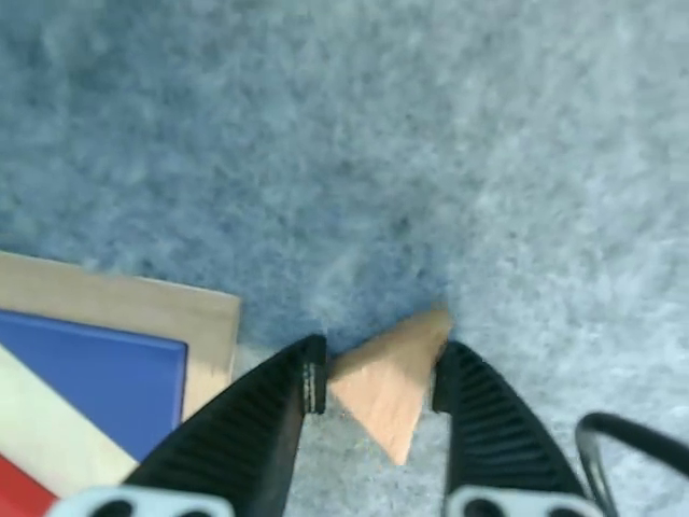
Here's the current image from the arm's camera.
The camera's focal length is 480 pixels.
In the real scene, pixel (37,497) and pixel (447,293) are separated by 0.129 m, point to point.
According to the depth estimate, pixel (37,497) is 0.137 m from the camera.
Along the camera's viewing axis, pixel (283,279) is 0.112 m out.
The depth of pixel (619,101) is 0.094 m.
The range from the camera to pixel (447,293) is 0.113 m.
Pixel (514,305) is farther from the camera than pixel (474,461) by 0.029 m.
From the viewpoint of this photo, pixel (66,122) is 0.098 m away.
